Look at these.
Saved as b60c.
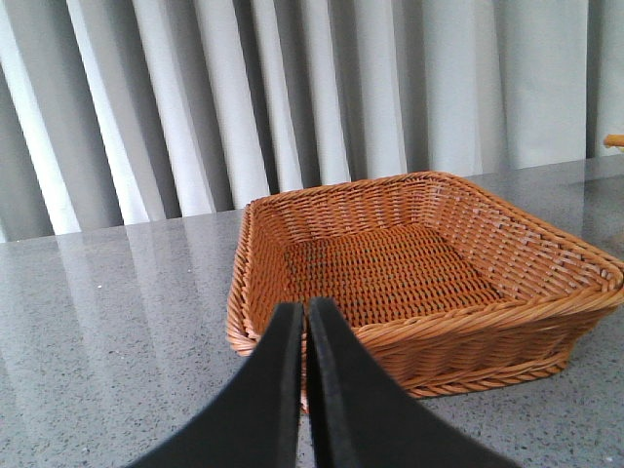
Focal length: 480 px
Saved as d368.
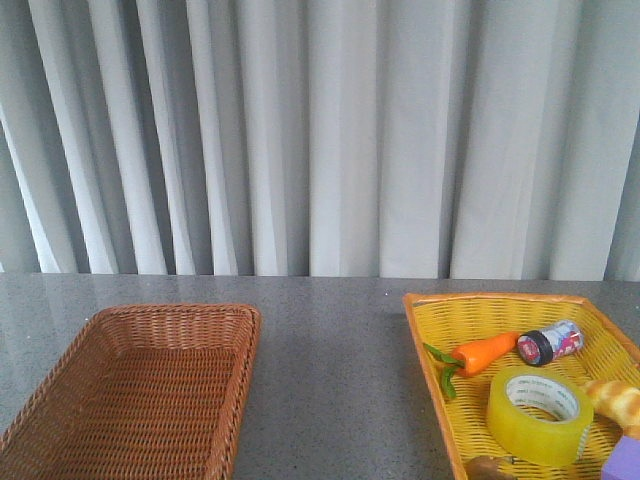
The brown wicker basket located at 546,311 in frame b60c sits twenty-five centimetres from the camera.
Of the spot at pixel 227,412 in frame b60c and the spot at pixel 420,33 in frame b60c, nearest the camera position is the spot at pixel 227,412 in frame b60c.
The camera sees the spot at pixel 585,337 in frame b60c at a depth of thirty-three centimetres.
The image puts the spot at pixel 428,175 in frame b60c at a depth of fifty-six centimetres.
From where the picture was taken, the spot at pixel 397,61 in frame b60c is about seventy-two centimetres away.
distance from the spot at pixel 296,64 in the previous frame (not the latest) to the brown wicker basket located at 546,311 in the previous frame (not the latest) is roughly fifty-seven centimetres
